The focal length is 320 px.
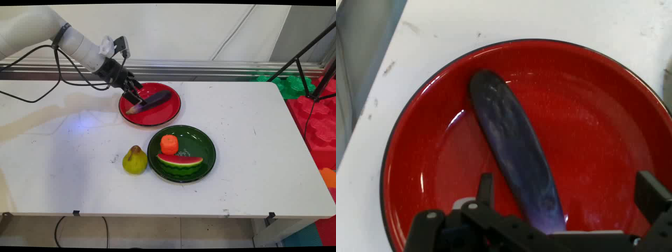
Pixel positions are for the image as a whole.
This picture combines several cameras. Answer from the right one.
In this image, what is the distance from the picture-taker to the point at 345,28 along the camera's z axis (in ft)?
1.744

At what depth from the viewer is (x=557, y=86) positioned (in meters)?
0.312

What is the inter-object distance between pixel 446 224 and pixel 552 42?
0.223 m

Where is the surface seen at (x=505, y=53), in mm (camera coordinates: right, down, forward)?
(1, -68, 299)

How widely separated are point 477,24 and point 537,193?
0.657 feet

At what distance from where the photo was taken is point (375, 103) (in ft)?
1.043

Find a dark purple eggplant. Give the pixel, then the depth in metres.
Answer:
(514, 147), 0.259 metres

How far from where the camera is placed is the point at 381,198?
255 mm

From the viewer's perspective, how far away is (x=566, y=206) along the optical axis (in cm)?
27.3

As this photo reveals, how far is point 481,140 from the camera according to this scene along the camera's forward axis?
0.296m

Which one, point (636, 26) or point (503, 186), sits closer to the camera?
point (503, 186)

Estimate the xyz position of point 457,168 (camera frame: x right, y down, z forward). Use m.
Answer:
(-0.042, 0.039, 0.288)

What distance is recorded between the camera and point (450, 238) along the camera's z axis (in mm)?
119

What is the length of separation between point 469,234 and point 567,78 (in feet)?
0.727

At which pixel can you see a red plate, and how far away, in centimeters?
(599, 105), 30.1 centimeters

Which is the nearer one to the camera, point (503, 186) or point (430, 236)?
point (430, 236)

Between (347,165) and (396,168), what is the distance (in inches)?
2.49

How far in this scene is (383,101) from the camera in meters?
0.319

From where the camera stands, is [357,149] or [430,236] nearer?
[430,236]
